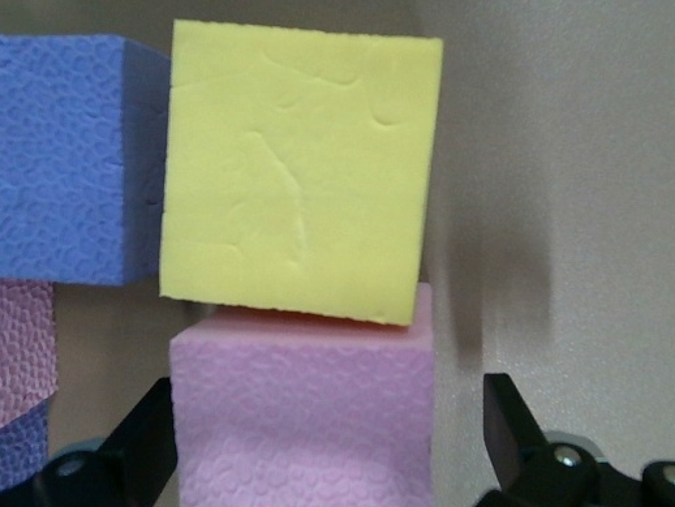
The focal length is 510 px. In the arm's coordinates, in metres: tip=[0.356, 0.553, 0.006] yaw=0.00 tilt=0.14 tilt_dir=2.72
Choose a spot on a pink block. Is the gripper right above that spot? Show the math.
Pink block: at (300, 411)
Spot straight below the gripper: (335, 381)
Error right in the image ≈ 0.002 m
Error up in the image ≈ 0.015 m (measured in the arm's xy plane; from this camera angle, the point appears below the landing spot)
Image right, in the arm's axes = (cos(yaw), sin(yaw)) = (cos(0.00), sin(0.00)) = (1.000, 0.000)
Image up, in the arm's axes = (-sin(yaw), cos(yaw)) = (0.000, 1.000)
Move = error right × image right + error up × image up = 0.002 × (1.000, 0.000) + 0.015 × (0.000, 1.000) = (0.002, 0.015) m
Goal = tip + move = (0.356, 0.553) + (0.002, 0.015) = (0.358, 0.568) m
Length of the move = √(0.002² + 0.015²) = 0.015 m
Lined up (within 0.02 m)? 0.015 < 0.02, so yes
